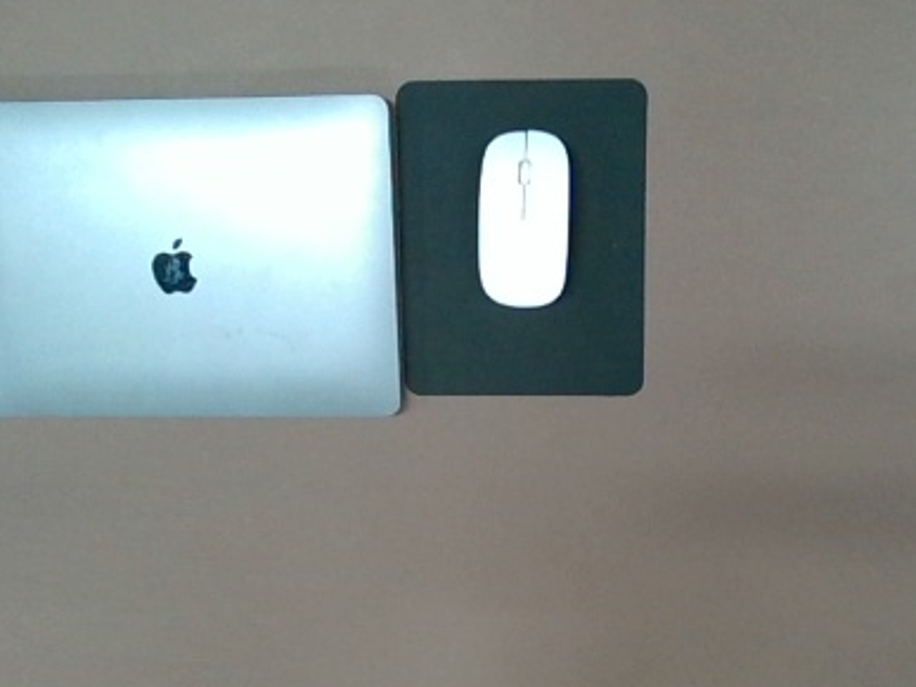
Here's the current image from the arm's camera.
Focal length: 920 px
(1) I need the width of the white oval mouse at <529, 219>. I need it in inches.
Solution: 2.3 inches.
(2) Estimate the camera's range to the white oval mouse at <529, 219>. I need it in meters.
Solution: 0.604 meters.
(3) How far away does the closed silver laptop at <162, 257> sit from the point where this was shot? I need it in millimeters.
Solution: 617 millimeters.
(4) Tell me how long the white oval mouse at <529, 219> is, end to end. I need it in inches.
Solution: 4.5 inches.
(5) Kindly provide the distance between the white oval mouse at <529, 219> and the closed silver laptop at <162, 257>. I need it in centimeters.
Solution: 25.0 centimeters.
